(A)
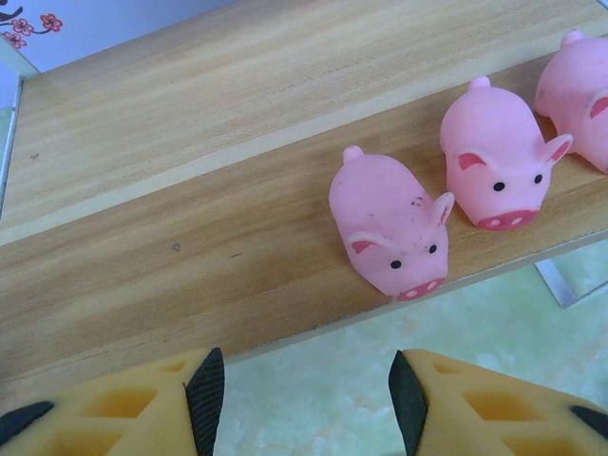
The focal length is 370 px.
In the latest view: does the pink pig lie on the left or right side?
right
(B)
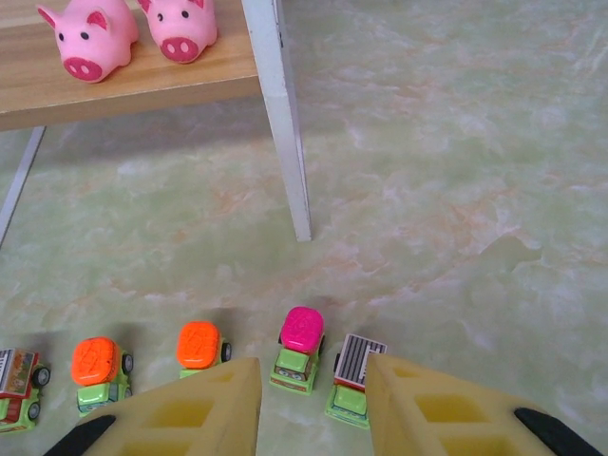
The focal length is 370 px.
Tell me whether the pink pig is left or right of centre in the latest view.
left
